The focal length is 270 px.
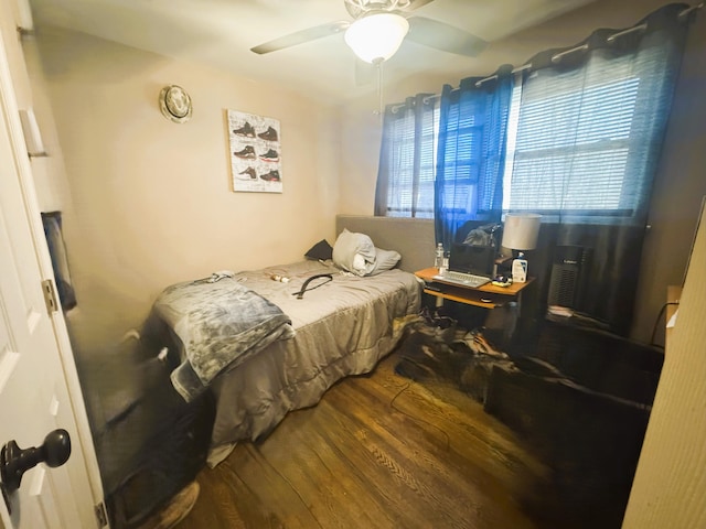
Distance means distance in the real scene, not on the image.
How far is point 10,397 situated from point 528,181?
2.57 meters

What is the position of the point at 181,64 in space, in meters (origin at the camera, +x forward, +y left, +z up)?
(2.24, 1.40, 1.63)

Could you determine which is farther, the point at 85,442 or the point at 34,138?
the point at 34,138

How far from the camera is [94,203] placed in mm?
1954

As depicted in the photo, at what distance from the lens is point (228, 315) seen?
1.55 m

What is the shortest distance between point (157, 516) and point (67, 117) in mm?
2383

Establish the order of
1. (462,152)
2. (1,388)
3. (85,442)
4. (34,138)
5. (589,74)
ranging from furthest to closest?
1. (462,152)
2. (589,74)
3. (34,138)
4. (85,442)
5. (1,388)

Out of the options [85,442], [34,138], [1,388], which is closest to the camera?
[1,388]

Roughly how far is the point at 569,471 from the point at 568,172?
1.73 meters

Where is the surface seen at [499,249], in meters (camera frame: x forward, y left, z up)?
(2.22, -1.18, 0.12)

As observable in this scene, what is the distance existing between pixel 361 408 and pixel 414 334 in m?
0.69

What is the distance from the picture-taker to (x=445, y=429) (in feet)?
5.22

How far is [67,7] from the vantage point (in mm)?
1610

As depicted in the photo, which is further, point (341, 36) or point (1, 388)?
point (341, 36)

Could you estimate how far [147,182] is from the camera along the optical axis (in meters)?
2.18

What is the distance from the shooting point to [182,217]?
2.38 meters

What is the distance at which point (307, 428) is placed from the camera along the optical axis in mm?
1598

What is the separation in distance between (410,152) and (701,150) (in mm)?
1857

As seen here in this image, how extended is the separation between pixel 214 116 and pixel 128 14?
2.65 feet

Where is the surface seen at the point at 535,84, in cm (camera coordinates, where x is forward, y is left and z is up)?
(189, -126, 124)

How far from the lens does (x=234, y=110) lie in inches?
100

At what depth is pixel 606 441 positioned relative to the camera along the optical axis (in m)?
1.22
